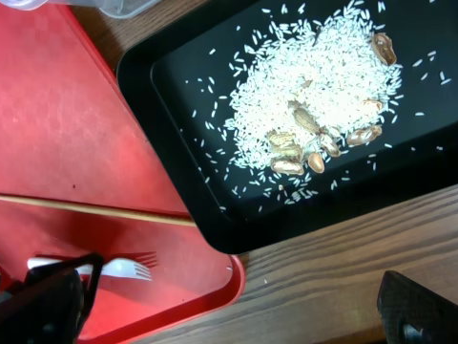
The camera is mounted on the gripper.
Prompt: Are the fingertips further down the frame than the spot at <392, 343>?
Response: no

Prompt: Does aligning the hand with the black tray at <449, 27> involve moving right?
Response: yes

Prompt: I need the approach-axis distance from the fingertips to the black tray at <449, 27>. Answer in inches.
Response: 6.7 in

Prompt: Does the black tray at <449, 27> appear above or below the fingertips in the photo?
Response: above

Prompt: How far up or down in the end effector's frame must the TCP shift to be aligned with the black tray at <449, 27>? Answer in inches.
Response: up: 2.9 in

